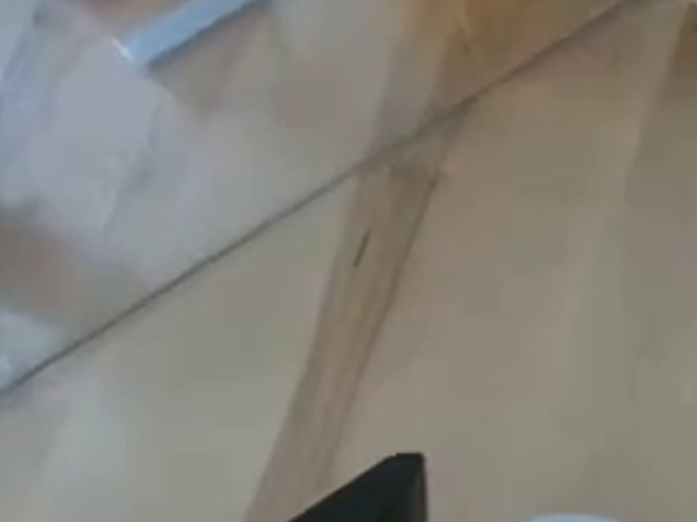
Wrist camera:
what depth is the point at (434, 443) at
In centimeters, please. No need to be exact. about 17 centimeters
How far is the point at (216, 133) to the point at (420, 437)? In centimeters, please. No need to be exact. about 8 centimeters
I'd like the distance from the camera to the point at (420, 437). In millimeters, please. about 169 millimeters
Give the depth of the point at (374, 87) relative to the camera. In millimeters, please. about 199 millimeters
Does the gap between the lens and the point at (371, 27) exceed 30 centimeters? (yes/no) no
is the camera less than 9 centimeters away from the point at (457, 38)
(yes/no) no
